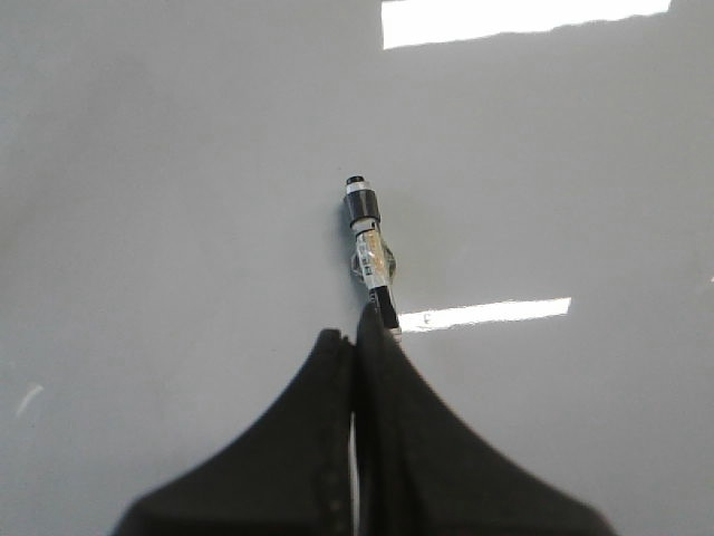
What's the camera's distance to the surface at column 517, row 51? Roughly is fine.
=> Approx. 42 centimeters.
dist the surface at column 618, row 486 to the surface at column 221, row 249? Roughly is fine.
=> Approx. 30 centimeters.
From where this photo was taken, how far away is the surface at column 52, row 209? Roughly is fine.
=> Approx. 40 centimeters.
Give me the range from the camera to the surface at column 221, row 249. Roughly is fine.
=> Approx. 39 centimeters.
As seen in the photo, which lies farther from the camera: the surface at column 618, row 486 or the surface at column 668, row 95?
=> The surface at column 668, row 95.
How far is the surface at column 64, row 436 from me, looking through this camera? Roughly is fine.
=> Approx. 36 centimeters.
